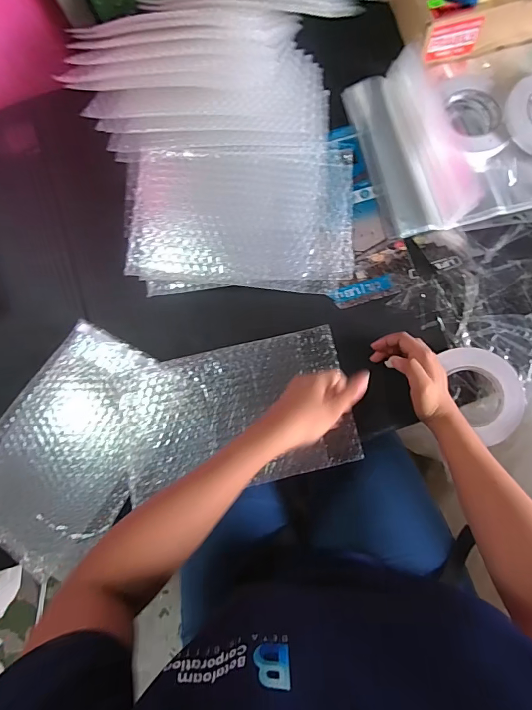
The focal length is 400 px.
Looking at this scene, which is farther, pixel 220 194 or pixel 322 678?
pixel 220 194

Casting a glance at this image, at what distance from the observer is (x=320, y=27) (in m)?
0.658

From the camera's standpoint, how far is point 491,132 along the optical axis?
0.568 metres

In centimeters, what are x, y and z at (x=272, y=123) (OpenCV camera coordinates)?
(1.1, -32.1, 57.0)

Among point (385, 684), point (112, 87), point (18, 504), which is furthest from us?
point (112, 87)

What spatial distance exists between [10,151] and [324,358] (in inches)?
23.33

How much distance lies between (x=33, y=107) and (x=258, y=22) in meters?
0.391

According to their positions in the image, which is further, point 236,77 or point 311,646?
point 236,77

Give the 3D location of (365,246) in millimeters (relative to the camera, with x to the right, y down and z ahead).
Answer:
(147, -158, 585)

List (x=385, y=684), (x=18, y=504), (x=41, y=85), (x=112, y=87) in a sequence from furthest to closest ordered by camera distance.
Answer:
(x=41, y=85) > (x=112, y=87) > (x=18, y=504) > (x=385, y=684)

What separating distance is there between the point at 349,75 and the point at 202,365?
56.7cm

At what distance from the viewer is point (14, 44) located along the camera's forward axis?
2.359 ft

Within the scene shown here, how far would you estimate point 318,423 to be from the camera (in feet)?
1.326

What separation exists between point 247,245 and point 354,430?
0.292 metres

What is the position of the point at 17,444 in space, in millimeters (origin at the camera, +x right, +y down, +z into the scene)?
(-327, 118, 542)

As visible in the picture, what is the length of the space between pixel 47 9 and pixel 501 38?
2.501 ft

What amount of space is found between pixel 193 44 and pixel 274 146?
163 millimetres

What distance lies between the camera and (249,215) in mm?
567

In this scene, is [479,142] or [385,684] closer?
[385,684]

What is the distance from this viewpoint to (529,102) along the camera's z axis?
56.3cm

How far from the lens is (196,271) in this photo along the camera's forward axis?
56.8 cm

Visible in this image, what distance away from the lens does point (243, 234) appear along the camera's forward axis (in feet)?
1.853

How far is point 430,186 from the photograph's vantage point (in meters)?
0.577
